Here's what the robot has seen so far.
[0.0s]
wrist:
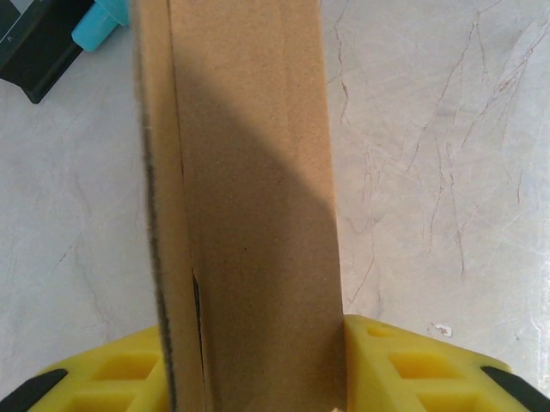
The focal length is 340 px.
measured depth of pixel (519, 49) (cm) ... 20
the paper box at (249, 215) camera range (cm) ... 8
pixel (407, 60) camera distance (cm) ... 21
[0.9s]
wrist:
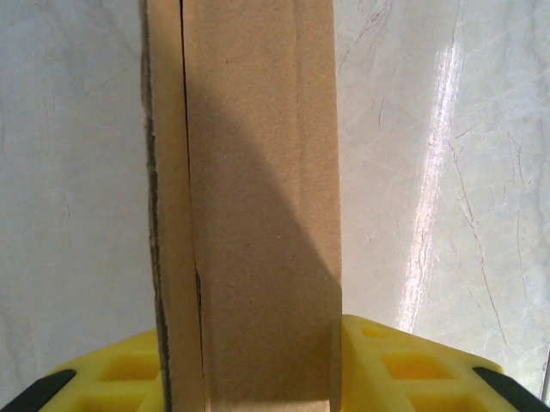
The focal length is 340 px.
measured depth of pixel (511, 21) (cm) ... 21
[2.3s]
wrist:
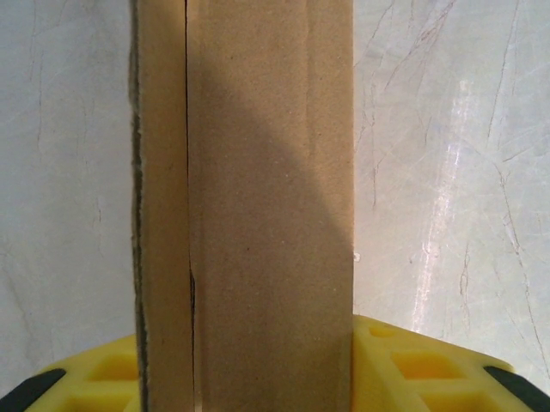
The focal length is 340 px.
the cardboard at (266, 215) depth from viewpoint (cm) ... 8
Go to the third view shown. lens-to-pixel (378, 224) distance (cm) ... 21
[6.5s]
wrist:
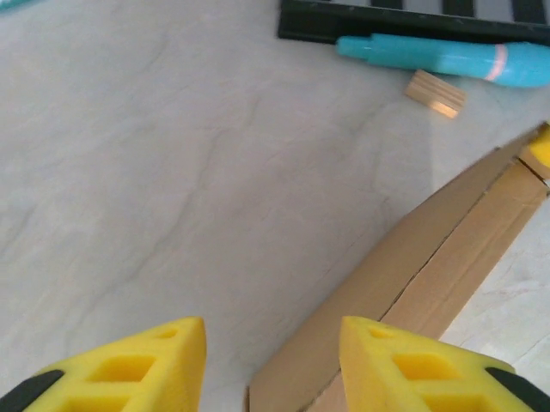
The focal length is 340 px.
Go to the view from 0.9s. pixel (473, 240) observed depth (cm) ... 22
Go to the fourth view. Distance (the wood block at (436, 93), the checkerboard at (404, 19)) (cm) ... 9
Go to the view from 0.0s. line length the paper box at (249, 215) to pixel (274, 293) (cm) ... 2
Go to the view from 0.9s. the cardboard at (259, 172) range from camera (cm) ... 8
